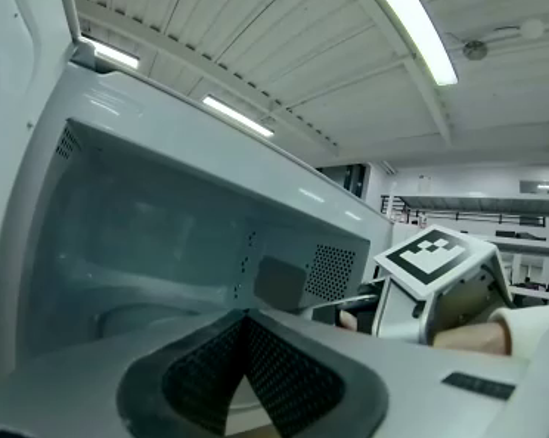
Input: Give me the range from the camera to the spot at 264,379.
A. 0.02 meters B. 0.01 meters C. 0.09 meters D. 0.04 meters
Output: C. 0.09 meters
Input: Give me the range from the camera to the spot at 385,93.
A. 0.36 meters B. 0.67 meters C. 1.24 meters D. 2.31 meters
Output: D. 2.31 meters
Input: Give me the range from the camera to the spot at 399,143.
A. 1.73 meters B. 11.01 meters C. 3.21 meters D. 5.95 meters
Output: C. 3.21 meters
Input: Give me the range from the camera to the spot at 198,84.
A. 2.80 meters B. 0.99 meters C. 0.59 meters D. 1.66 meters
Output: A. 2.80 meters
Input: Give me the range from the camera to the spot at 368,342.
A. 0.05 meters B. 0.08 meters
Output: B. 0.08 meters
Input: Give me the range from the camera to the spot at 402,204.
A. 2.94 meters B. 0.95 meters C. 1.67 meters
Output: A. 2.94 meters
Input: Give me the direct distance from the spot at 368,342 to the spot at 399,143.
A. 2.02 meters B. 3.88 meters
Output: B. 3.88 meters
